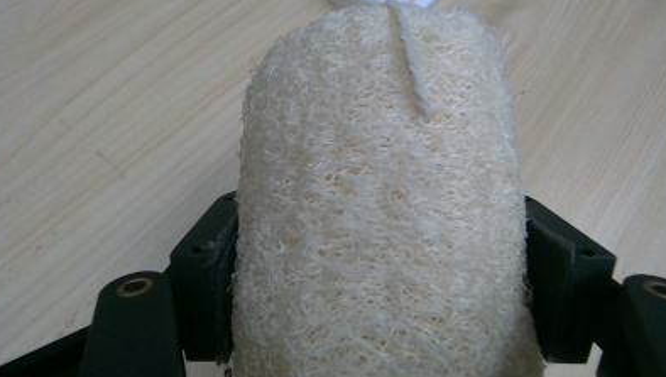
### What's the distance from my viewpoint to the loofah sponge at (379, 215)? [millimeters] Answer in JSON.
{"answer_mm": 64}

### Give me the range from the camera to pixel (519, 322). [millimeters] Answer in JSON.
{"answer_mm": 66}

### Which one is deeper in the image, pixel (546, 257) or pixel (60, 10)? Answer in JSON.
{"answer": "pixel (60, 10)"}

